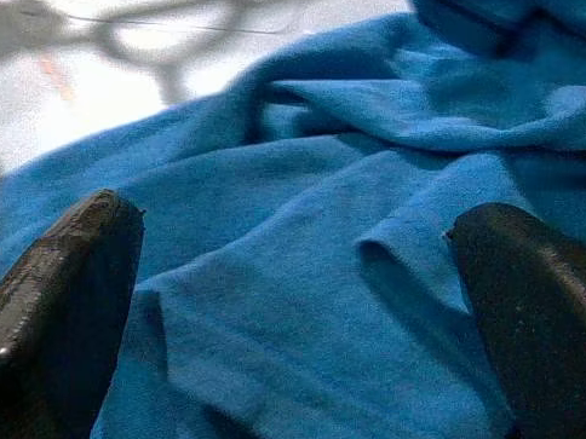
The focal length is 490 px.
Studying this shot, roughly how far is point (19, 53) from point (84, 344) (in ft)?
0.713

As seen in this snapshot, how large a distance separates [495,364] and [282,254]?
0.048m

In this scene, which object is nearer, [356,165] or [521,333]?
[521,333]

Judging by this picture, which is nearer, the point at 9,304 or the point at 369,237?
the point at 9,304

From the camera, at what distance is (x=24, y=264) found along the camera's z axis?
0.068 m

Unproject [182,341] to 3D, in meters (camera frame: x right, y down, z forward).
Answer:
(-0.023, 0.025, 0.101)

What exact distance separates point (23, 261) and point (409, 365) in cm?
7.5

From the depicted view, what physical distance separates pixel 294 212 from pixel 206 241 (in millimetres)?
24

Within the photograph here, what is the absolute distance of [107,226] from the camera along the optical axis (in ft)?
0.263

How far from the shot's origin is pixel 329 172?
143mm

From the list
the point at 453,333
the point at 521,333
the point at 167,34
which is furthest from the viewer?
the point at 167,34

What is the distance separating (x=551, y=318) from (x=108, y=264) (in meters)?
0.068

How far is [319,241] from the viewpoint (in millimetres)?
114

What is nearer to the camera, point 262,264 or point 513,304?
point 513,304

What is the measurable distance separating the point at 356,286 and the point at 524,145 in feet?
0.191

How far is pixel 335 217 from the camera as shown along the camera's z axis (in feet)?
0.390

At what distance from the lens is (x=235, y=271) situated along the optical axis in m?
0.106

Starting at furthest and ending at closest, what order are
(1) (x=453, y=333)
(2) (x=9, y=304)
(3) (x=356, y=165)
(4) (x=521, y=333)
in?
1. (3) (x=356, y=165)
2. (1) (x=453, y=333)
3. (4) (x=521, y=333)
4. (2) (x=9, y=304)

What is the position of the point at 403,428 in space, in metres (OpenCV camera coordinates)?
(0.021, 0.040, 0.096)

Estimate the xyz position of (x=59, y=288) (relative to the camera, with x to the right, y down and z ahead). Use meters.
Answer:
(-0.031, 0.009, 0.064)

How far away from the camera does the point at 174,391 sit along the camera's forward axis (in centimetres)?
9.8

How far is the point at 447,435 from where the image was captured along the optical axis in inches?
3.75

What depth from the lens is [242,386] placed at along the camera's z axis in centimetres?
9.8
